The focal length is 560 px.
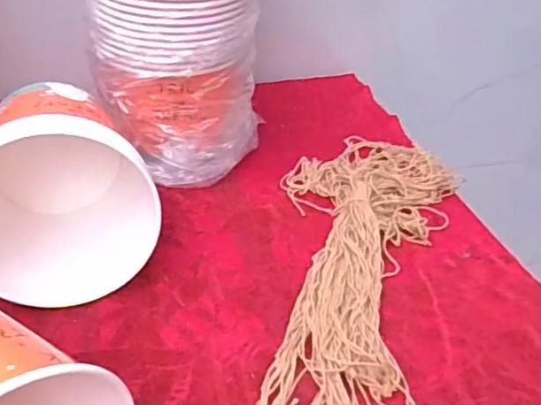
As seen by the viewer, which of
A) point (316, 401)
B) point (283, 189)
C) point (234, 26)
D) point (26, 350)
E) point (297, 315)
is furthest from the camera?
point (283, 189)

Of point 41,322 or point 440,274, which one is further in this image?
point 440,274

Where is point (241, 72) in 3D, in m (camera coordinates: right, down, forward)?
(-0.033, -0.138, 0.594)

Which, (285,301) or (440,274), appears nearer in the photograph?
(285,301)

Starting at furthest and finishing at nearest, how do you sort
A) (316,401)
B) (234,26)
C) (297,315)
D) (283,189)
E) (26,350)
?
(283,189) → (234,26) → (297,315) → (316,401) → (26,350)

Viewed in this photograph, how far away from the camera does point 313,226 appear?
59.3 centimetres

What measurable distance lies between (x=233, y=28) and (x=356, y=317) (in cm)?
29.6

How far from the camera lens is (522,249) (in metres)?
1.685

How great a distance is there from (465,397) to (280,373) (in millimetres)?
140

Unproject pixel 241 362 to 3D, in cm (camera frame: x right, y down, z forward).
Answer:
(-2.4, 12.8, 44.6)

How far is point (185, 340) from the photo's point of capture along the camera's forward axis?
0.450 metres

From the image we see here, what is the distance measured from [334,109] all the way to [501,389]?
46.7cm

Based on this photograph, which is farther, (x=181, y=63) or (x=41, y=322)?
(x=181, y=63)

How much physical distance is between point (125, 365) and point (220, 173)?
261 mm

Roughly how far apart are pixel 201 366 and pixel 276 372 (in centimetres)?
5.9

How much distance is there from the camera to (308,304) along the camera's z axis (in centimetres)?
49.2

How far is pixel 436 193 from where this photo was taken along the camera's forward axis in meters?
0.646

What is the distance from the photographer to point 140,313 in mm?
471

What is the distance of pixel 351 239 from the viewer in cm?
54.9

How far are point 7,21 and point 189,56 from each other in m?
0.320

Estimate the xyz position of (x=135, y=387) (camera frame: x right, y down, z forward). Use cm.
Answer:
(-10.3, 14.1, 41.2)

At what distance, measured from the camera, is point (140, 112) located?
1.894 ft

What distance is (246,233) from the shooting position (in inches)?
22.84
